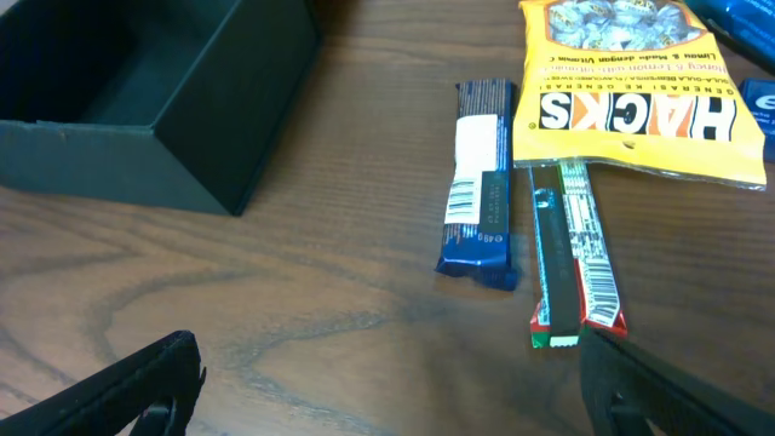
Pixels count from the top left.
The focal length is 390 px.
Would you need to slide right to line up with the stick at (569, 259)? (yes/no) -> yes
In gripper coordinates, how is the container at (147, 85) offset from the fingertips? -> 204 mm left, then 35 mm up, then 275 mm forward
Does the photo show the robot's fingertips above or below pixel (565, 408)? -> above
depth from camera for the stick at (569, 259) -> around 176 mm
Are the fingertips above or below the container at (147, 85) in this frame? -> below
